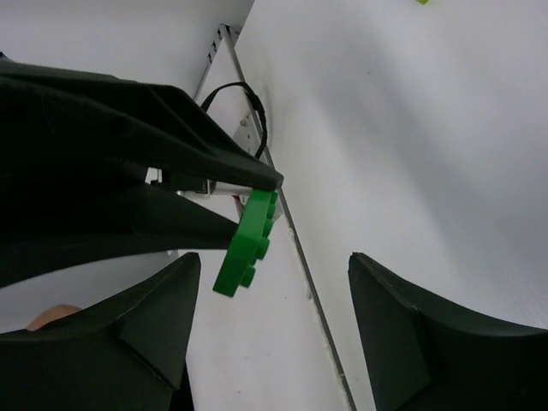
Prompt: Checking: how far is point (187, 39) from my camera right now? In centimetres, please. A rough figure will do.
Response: 70 cm or so.

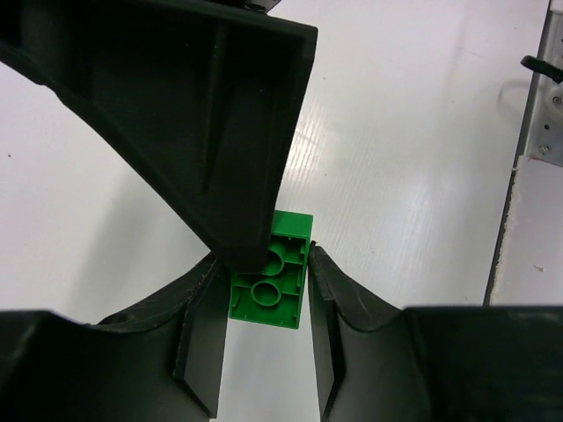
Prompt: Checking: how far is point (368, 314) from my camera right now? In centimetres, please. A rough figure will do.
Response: 7 cm or so.

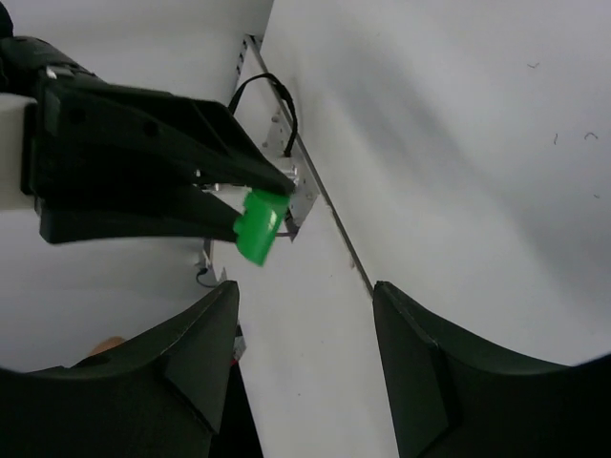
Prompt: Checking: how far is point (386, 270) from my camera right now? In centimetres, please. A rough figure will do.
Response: 45 cm or so.

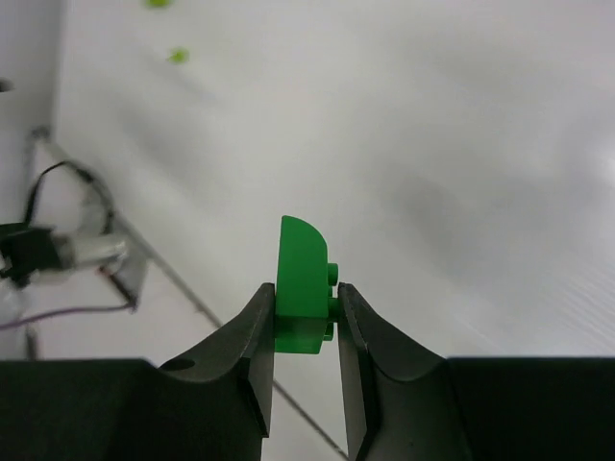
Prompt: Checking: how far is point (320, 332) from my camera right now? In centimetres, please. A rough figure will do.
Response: 14 cm or so.

